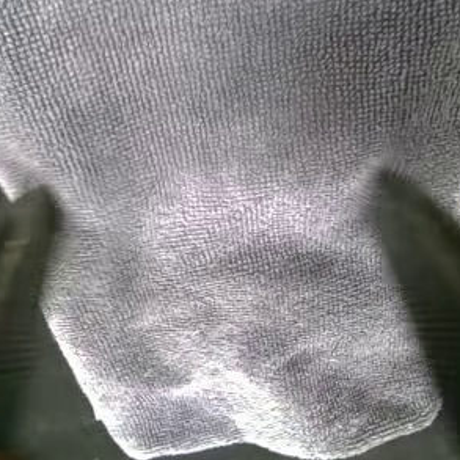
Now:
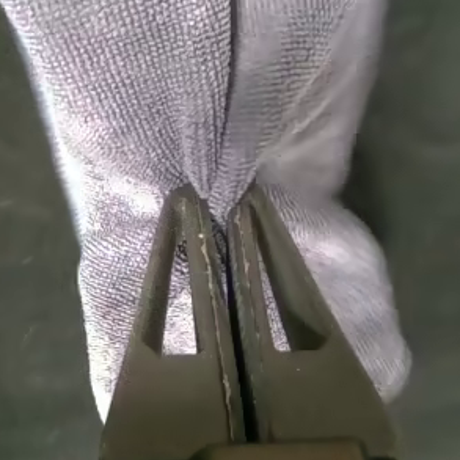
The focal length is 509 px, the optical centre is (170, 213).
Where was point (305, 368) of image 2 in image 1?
on the gripper
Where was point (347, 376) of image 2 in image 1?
on the gripper
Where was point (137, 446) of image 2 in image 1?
on the gripper
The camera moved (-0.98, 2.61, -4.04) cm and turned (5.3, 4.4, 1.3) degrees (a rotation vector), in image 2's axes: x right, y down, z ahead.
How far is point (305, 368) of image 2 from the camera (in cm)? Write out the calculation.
In image 1: it moves with the camera, so can't triangulate
Estimated depth ≈ 8.1 cm
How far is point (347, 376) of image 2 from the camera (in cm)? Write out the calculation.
In image 1: it moves with the camera, so can't triangulate
Estimated depth ≈ 8.0 cm
